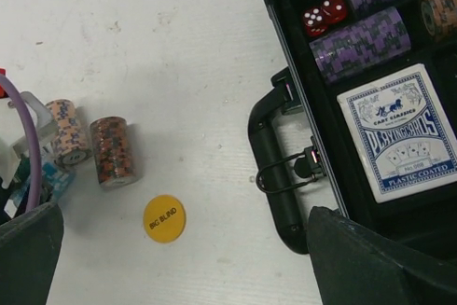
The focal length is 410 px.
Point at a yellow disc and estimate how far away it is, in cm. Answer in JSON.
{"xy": [163, 216], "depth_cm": 40.9}
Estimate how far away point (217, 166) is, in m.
0.392
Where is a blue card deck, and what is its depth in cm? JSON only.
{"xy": [410, 153], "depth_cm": 29.2}
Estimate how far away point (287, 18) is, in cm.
33.7
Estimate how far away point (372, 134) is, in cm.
30.5
